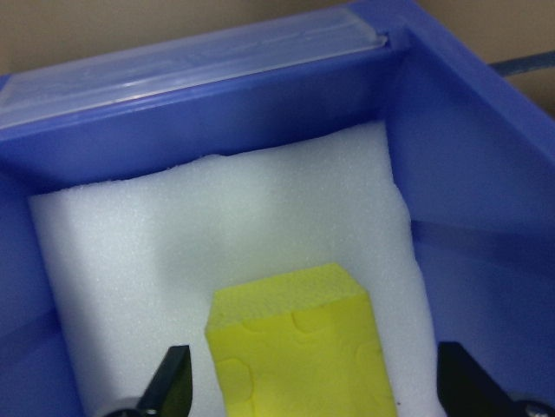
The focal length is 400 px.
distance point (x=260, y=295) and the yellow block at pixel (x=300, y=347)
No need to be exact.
3 cm.
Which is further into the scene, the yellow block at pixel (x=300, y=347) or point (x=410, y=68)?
Point (x=410, y=68).
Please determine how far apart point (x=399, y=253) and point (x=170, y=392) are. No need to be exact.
12 cm.
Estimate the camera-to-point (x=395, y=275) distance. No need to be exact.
20 cm.
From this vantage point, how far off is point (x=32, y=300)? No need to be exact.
17 cm.
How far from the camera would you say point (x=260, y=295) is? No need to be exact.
16 cm.
